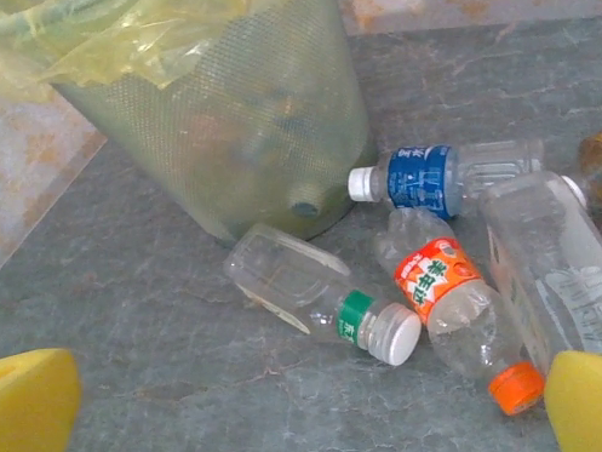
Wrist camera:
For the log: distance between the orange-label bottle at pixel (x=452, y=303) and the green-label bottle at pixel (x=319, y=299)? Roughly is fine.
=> 0.10 m.
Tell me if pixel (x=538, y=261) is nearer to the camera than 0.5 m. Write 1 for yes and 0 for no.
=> 1
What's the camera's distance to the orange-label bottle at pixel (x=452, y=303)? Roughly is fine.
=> 0.30 m.
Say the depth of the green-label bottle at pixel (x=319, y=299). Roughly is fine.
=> 0.35 m.
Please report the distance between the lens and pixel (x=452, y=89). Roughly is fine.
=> 0.50 m.
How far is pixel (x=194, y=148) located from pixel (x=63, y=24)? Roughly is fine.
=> 0.12 m.
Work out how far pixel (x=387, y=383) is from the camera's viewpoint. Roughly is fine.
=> 0.35 m.
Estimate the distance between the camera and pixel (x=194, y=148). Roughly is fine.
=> 0.35 m.
